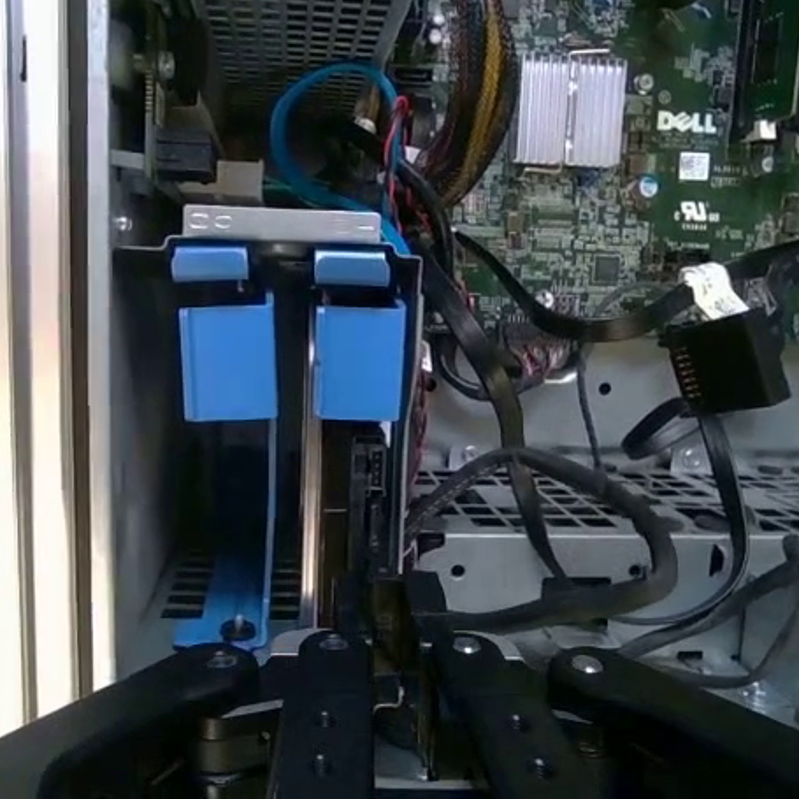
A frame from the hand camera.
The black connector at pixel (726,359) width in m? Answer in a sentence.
A grasp on the black connector at pixel (726,359) requires a jaw opening of about 0.015 m.

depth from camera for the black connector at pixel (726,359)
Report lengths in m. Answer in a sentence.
The camera is separated from the black connector at pixel (726,359) by 0.101 m.

